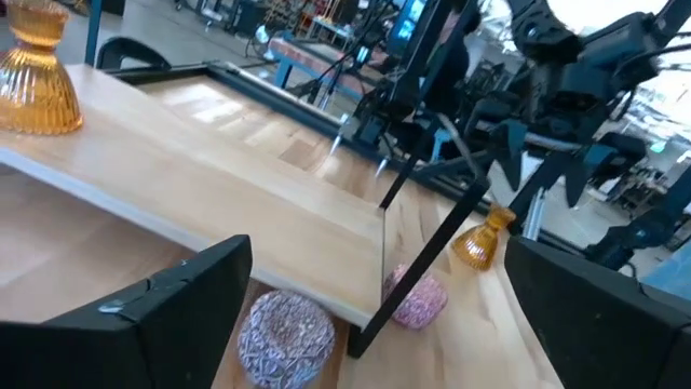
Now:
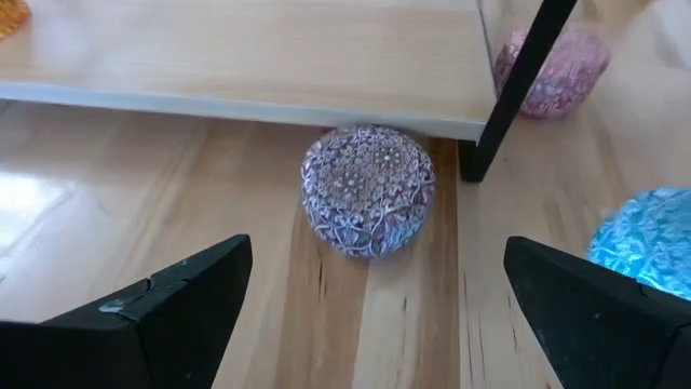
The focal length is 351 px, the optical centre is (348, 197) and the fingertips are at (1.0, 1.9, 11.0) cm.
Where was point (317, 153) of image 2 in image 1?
[264, 302]
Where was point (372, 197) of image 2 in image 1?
[293, 344]
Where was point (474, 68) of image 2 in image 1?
[369, 280]
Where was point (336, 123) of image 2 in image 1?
[280, 286]
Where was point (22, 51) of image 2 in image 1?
[67, 150]
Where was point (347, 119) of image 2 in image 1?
[287, 286]
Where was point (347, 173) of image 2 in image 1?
[280, 322]
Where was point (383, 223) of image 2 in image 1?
[296, 363]
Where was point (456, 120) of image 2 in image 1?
[354, 310]
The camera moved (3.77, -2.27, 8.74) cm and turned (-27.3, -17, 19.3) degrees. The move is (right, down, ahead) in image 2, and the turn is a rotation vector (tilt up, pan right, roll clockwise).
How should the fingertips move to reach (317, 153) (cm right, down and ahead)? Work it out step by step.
Match in image 1: (264, 302)
Lens distortion: small
Without the rotation = (264, 302) rotated by (27.3, 17, -19.3) degrees = (380, 136)
Parallax in x = 380 - 317 = 63 px
Pixels from centre = 380 - 348 = 32 px
Depth = (focal length · move right - pixels from centre · move ahead) / parallax = (351 · 3.77 - 32 · 8.74) / 63 = (1323.27 - 279.68) / 63 = 1043.59 / 63 = 16.6 cm
Right of the camera = (x - centre x) · depth / focal length = (317 - 348) · 16.6 / 351 = -1.5 cm
Down from the camera = (y - centre y) · depth / focal length = (153 - 197) · 16.6 / 351 = -2.1 cm
From the fingertips = (right, down, depth) - fingertips = (-1.5, -2.1, 16.6) - (1.0, 1.9, 11.0) = (-2.5, -4.0, 5.6) cm
If I closed now, would that point be between the fingertips? no
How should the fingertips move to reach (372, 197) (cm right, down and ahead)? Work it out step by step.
Match in image 1: (293, 344)
Lens distortion: small
Without the rotation = (293, 344) rotated by (27.3, 17, -19.3) degrees = (419, 163)
Parallax in x = 419 - 372 = 47 px
Pixels from centre = 419 - 348 = 71 px
Depth = (focal length · move right - pixels from centre · move ahead) / parallax = (351 · 3.77 - 71 · 8.74) / 47 = (1323.27 - 620.54) / 47 = 702.73 / 47 = 15.0 cm
Right of the camera = (x - centre x) · depth / focal length = (372 - 348) · 15.0 / 351 = 1.0 cm
Down from the camera = (y - centre y) · depth / focal length = (197 - 197) · 15.0 / 351 = 0.0 cm
From the fingertips = (right, down, depth) - fingertips = (1.0, 0.0, 15.0) - (1.0, 1.9, 11.0) = (0.0, -1.9, 4.0) cm
If I closed now, would that point be between the fingertips? no
